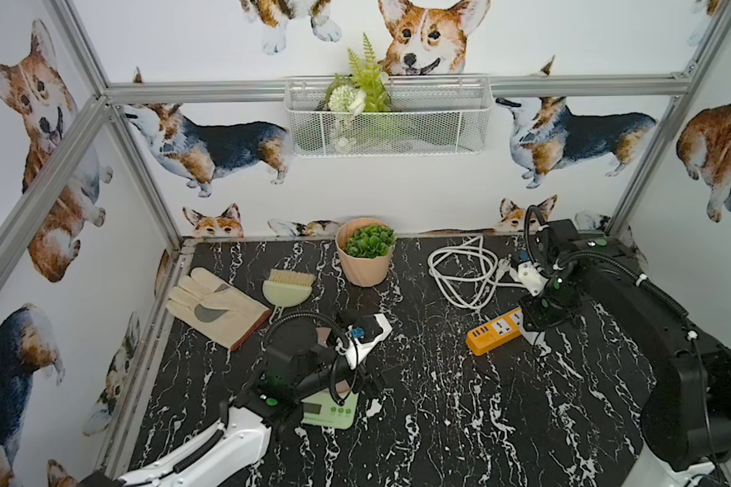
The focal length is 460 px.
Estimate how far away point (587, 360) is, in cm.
100.3
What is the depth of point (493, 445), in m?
0.887
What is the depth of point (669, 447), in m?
0.506
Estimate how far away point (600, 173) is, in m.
1.146
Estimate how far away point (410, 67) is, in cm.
93.5
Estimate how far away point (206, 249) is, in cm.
123.8
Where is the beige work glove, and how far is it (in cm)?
(226, 315), 107.9 cm
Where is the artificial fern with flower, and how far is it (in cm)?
(361, 90), 83.4 cm
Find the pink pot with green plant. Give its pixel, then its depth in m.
(364, 244), 1.044 m
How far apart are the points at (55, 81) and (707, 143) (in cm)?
124.7
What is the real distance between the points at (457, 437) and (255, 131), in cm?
77.3
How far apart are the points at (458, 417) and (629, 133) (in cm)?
75.2
